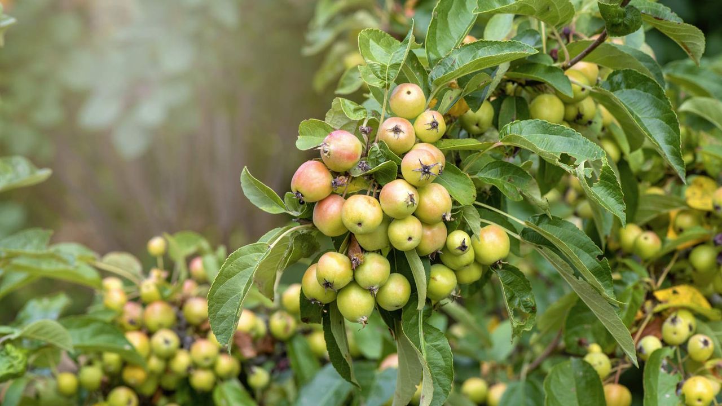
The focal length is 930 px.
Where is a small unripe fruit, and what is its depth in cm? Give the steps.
Position in the image: (312, 181)
Opposite edges: (298, 197), (325, 166)
Span in pixels = √((325 − 298)² + (197 − 166)²) = 41 px
True span ≈ 2.7 cm
Distance from the camera = focal length × true span ÷ span in pixels = 930 × 2.7 ÷ 41 = 61.2 cm
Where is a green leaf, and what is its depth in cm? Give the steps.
Position in the image: (476, 58)
Opposite edges: (428, 74), (528, 45)
Span in pixels = √((528 − 428)² + (74 − 45)²) = 104 px
True span ≈ 6.9 cm
Distance from the camera = focal length × true span ÷ span in pixels = 930 × 6.9 ÷ 104 = 61.7 cm
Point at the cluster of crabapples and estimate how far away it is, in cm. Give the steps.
Position in the image: (391, 215)
Opposite edges: (388, 308), (395, 87)
Span in pixels = √((395 − 388)² + (308 − 87)²) = 221 px
True span ≈ 14.4 cm
Distance from the camera = focal length × true span ÷ span in pixels = 930 × 14.4 ÷ 221 = 60.6 cm
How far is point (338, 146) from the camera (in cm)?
58.7
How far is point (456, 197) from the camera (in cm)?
60.4
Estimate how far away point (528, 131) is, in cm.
61.3
